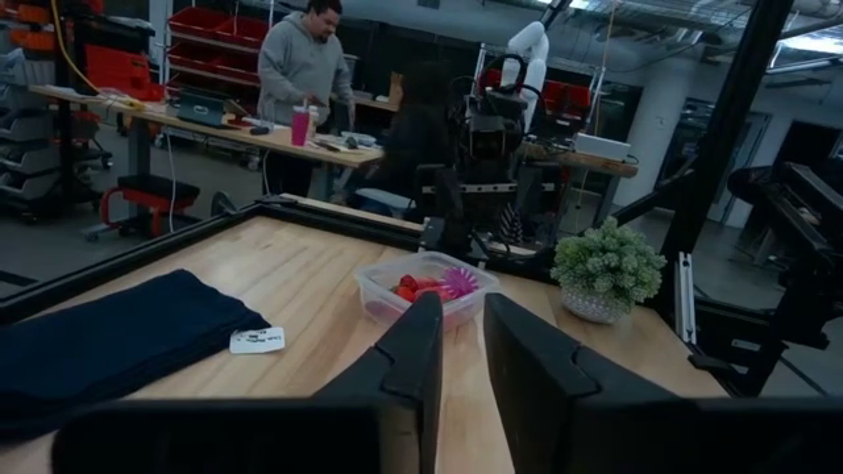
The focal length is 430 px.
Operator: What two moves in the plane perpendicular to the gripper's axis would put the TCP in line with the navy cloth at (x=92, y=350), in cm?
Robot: 28.3 cm left, 14.8 cm down
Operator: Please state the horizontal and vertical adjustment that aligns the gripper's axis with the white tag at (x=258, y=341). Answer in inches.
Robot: 6.9 in left, 7.2 in down
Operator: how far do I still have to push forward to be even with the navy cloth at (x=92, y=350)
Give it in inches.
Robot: About 7.8 in
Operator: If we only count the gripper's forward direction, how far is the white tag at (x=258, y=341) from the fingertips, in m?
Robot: About 0.266 m
